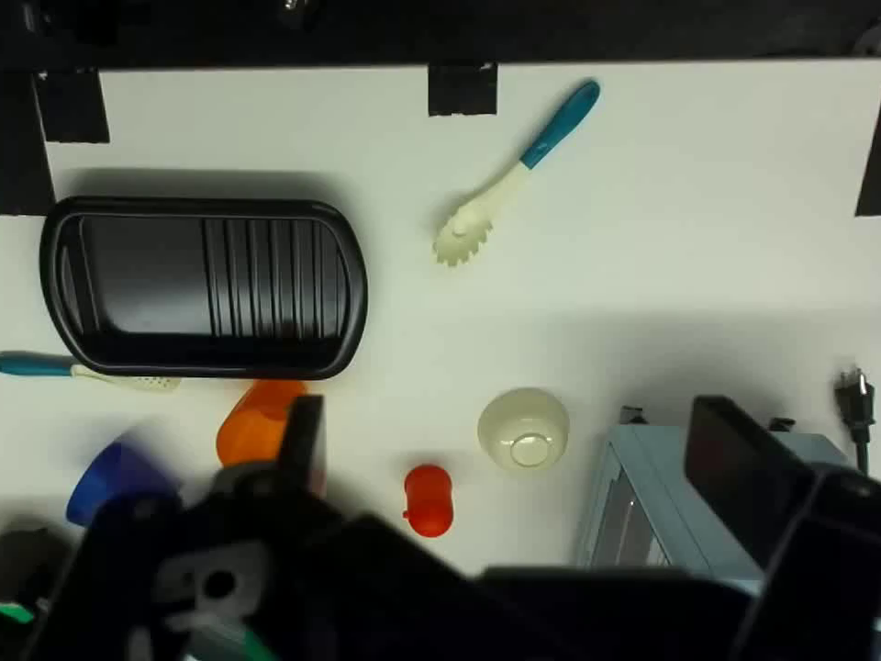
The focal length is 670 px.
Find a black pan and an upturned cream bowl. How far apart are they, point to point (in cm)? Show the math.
Black pan: pixel (162, 276), depth: about 55.4 cm
Upturned cream bowl: pixel (524, 427), depth: about 57.6 cm
Gap in the image plane: about 32.8 cm
Depth gap = 57.6 - 55.4 = 2.2 cm
Distance = sqrt(gap in the image plane^2 + depth gap^2) = sqrt(32.8^2 + 2.2^2) = 32.9 cm
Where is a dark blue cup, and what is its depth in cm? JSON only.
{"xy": [117, 479], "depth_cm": 59.6}
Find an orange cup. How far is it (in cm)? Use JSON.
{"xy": [253, 427], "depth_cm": 52.8}
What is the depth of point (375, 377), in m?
0.596
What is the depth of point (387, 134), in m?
0.501
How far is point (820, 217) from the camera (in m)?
0.522
